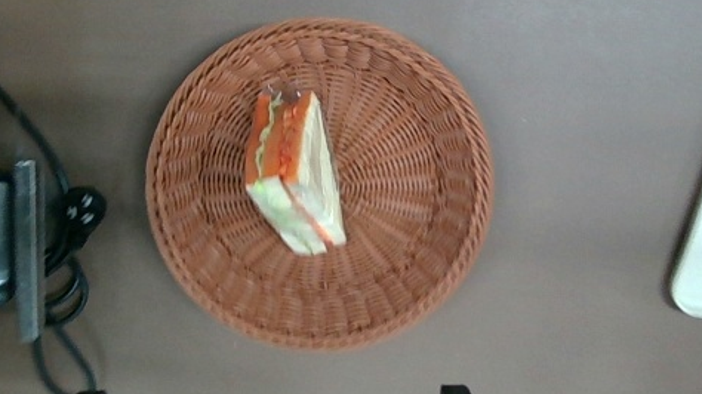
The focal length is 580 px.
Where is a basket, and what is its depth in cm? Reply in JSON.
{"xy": [390, 259], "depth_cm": 54.8}
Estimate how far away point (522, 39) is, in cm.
52.2
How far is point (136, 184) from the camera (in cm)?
52.4
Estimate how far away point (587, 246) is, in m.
0.579
